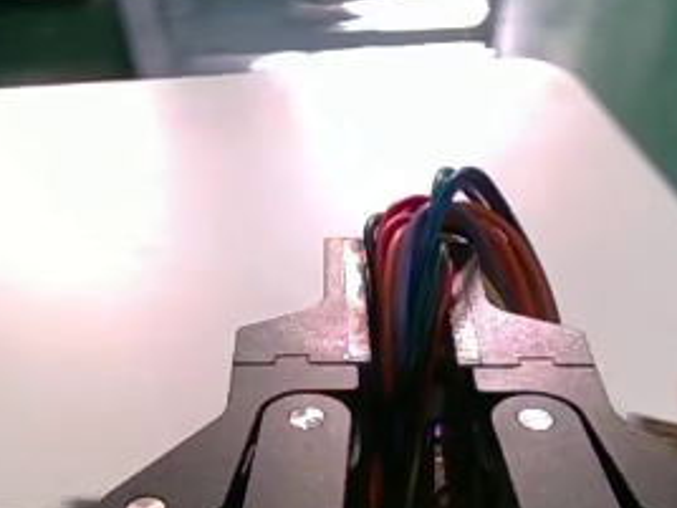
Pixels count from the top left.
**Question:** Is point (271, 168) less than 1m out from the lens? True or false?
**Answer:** true

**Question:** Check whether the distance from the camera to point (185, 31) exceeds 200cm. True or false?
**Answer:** false

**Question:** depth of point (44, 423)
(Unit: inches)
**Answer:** 24in

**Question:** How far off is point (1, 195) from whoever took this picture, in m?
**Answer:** 0.77m

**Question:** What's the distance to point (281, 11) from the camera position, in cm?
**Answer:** 164cm

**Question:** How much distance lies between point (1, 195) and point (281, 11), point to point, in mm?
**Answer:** 937mm

